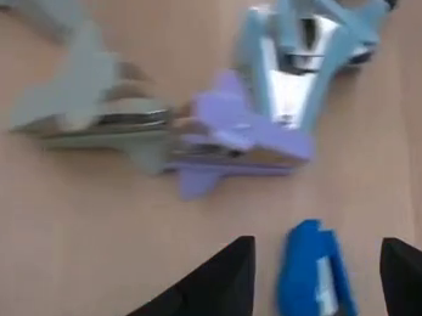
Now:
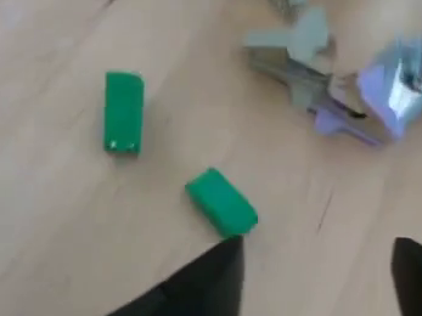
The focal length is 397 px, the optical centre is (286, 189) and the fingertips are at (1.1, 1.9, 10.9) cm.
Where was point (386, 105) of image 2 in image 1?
[270, 119]
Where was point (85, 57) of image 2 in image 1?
out of view
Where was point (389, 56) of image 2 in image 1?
[249, 38]
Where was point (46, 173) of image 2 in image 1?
out of view
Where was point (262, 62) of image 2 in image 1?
[54, 137]
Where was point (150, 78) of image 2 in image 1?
out of view
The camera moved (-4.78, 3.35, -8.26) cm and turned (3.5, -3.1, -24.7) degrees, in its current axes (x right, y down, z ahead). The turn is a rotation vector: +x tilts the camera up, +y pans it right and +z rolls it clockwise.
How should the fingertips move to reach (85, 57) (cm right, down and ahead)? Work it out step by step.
Same point in image 1: out of view, so can't triangulate
Estimated depth ≈ 21.0 cm
Right of the camera = (x − centre x) × depth ÷ focal length = (85 − 286) × 21.0 ÷ 397 = -10.6 cm
Down from the camera = (y − centre y) × depth ÷ focal length = (57 − 189) × 21.0 ÷ 397 = -7.0 cm
Offset = (right, down, depth) − fingertips = (-10.6, -7.0, 21.0) − (1.1, 1.9, 10.9) = (-11.7, -8.9, 10.1) cm
Between the fingers? no
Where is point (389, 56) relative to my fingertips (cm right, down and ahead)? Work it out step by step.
Same point in image 1: (249, 38)
Lens distortion: small
Corrected for the turn = (249, 38) rotated by (-3.5, 3.1, 24.7) degrees = (330, 67)
Shift in x = 330 − 389 = -59 px
Pixels from centre = 330 − 286 = 44 px
Depth = (focal length × move right − pixels from centre × move ahead) ÷ shift = (397 × (-4.78) − 44 × (-8.26)) ÷ (-59) = (-1897.66 − (-363.44)) ÷ (-59) = -1534.22 ÷ (-59) = 26.0 cm
Right of the camera = (x − centre x) × depth ÷ focal length = (389 − 286) × 26.0 ÷ 397 = 6.7 cm
Down from the camera = (y − centre y) × depth ÷ focal length = (56 − 189) × 26.0 ÷ 397 = -8.7 cm
Offset = (right, down, depth) − fingertips = (6.7, -8.7, 26.0) − (1.1, 1.9, 10.9) = (5.6, -10.6, 15.1) cm
Between the fingers? no
